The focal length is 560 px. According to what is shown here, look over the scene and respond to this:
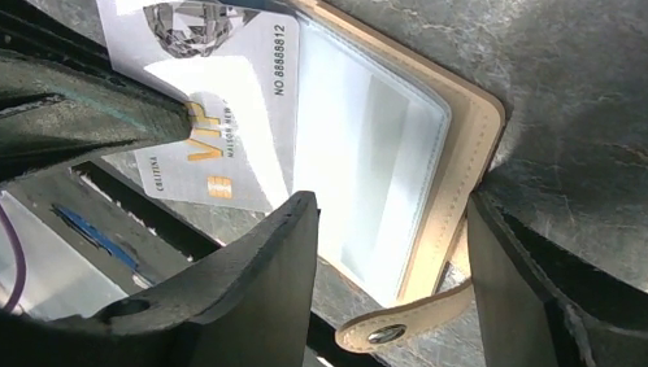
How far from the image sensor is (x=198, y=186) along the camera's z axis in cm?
20.8

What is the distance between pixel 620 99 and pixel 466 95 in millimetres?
35

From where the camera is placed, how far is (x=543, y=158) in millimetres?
126

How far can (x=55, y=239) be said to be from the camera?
505 mm

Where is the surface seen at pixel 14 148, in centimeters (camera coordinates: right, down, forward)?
(-9.2, -1.1, 18.2)

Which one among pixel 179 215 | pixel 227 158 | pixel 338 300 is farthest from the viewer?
pixel 179 215

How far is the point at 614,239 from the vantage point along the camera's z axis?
12.5cm

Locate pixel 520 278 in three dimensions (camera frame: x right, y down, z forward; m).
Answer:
(0.030, 0.015, 0.085)

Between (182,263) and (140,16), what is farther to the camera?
(182,263)

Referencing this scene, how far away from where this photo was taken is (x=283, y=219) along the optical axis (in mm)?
120

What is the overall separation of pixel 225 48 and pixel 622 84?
4.21 inches

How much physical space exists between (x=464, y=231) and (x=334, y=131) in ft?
0.155

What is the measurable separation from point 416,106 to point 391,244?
0.169 ft

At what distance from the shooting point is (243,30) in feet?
0.515

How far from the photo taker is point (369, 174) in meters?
0.164

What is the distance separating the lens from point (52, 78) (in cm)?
16.3

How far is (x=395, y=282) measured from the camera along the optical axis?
185 millimetres

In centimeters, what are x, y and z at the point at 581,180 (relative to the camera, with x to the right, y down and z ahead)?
(5.9, 0.0, 12.2)

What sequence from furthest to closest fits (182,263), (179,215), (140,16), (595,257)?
1. (182,263)
2. (179,215)
3. (140,16)
4. (595,257)

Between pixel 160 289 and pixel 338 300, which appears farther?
pixel 338 300

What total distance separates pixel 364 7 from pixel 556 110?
5.4cm

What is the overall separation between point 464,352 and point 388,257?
4.8cm

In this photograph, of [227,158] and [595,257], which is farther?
[227,158]
